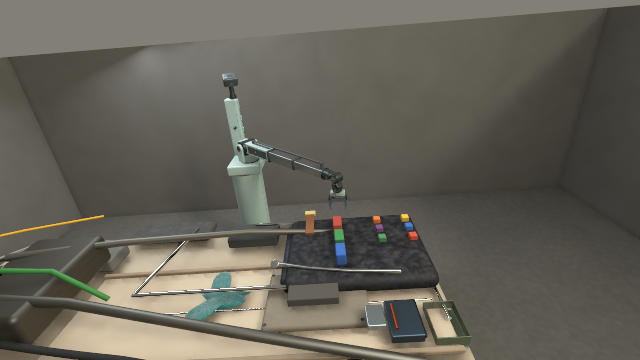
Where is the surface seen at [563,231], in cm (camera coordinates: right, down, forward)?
(226.7, 48.0, 293.6)

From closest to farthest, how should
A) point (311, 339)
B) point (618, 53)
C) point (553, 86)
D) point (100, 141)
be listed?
point (311, 339)
point (618, 53)
point (553, 86)
point (100, 141)

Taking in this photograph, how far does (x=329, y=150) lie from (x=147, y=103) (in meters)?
1.957

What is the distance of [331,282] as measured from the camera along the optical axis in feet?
5.831

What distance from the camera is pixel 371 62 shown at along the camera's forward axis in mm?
3098

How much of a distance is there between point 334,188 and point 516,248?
6.107ft

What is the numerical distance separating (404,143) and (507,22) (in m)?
1.448

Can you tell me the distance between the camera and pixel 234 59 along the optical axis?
10.108 feet

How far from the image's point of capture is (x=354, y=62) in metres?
3.097

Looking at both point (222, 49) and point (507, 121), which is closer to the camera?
point (222, 49)

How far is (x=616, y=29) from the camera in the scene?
9.299ft

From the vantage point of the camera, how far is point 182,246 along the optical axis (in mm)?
2207

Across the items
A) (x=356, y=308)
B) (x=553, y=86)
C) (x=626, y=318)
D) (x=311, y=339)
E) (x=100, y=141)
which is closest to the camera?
(x=311, y=339)

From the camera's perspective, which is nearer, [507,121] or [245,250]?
[245,250]

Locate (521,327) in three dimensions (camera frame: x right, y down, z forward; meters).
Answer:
(1.320, 0.966, 2.066)

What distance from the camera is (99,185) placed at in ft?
11.994

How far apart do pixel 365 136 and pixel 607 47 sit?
236.2cm

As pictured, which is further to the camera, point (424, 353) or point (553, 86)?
point (553, 86)

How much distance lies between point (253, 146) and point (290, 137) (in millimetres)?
896

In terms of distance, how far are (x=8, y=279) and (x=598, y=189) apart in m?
4.716

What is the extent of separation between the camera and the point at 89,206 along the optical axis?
12.381 ft

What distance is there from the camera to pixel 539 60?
121.91 inches

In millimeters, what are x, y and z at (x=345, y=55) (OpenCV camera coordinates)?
(248, -1212, 3070)
